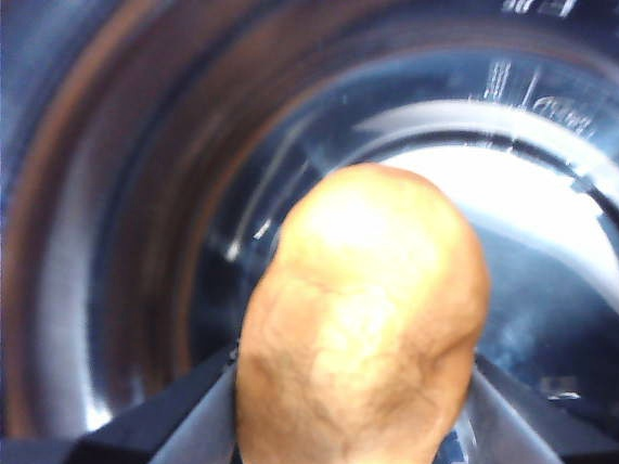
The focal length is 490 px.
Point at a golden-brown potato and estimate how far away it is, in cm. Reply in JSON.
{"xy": [358, 326], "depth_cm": 8.3}
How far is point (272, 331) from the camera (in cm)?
9.0
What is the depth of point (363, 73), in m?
0.152
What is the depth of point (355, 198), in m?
0.092
